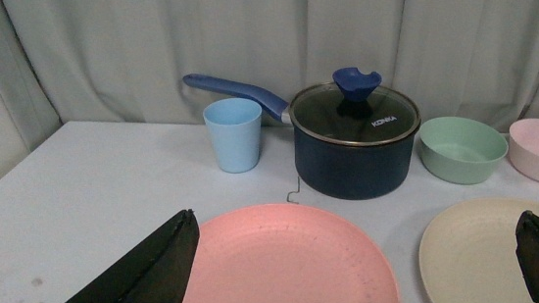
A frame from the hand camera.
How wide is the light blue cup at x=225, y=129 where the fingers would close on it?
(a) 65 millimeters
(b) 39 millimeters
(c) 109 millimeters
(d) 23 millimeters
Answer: a
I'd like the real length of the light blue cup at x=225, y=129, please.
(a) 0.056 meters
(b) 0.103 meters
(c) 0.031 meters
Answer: b
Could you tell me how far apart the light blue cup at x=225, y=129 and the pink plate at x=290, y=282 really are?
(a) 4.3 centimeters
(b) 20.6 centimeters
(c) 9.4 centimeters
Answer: b
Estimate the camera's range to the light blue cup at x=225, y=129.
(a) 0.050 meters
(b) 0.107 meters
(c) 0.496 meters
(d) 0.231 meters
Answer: c
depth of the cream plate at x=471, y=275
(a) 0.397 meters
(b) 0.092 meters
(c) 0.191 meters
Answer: a
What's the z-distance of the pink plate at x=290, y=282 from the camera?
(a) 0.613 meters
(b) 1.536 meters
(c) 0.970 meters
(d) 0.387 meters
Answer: d
